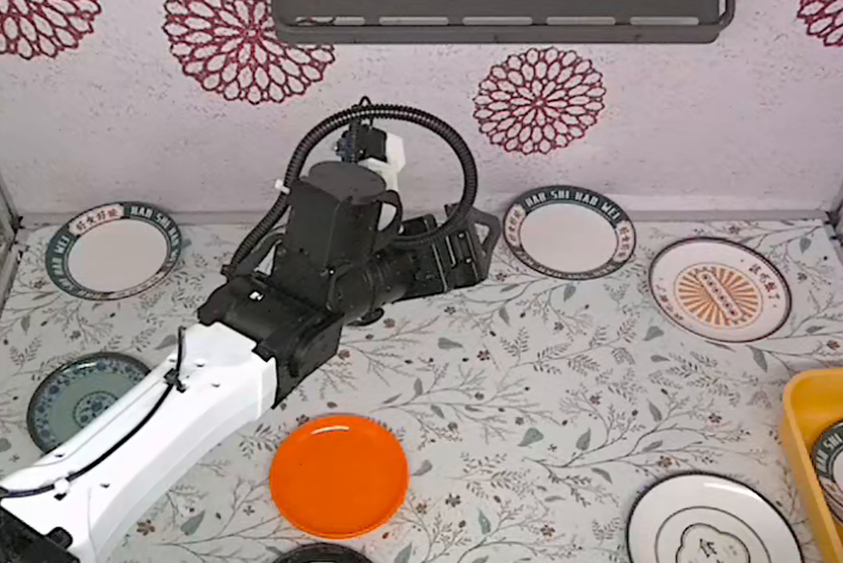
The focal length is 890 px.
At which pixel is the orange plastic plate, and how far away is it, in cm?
(336, 476), 98.9 cm
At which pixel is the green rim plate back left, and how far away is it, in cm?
(100, 252), 120.6 cm
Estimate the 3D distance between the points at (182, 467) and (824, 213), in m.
1.107
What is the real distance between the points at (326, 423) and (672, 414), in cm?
40.7
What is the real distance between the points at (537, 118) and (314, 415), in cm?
49.5
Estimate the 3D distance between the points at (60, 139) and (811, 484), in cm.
99.3
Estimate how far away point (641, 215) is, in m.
1.253
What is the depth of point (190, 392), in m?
0.539
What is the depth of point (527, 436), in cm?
102.5
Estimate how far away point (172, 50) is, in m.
1.088
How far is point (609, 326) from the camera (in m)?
1.135
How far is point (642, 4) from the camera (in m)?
0.953
